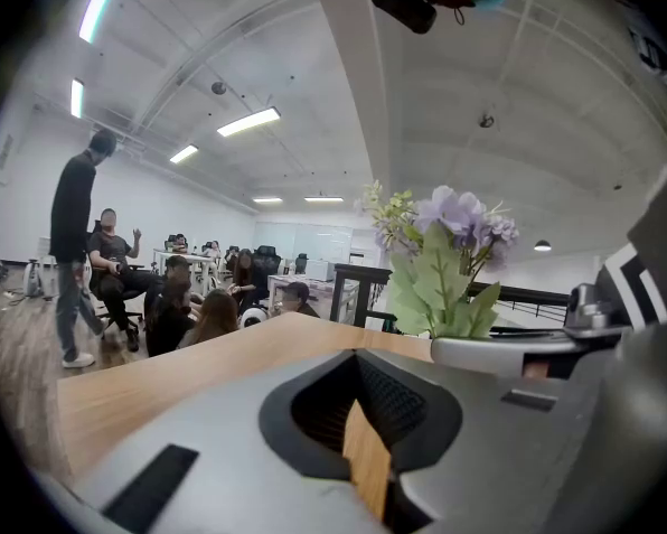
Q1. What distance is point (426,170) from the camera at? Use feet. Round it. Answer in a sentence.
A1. From the lens, point (426,170) is about 11 ft away.

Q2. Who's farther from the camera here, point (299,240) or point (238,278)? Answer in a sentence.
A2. Comparing how far point (299,240) and point (238,278) are from the camera, the farther is point (299,240).

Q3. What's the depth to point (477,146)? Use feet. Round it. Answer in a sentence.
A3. The scene depth at point (477,146) is 7 ft.

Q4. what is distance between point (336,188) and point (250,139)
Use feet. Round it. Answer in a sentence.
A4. Taking depth into account, point (336,188) and point (250,139) are 9 ft apart.

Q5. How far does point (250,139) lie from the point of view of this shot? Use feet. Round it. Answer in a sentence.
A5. Along the camera's viewing axis, point (250,139) is 11 ft out.

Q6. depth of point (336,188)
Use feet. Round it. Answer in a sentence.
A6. The camera is separated from point (336,188) by 17 ft.

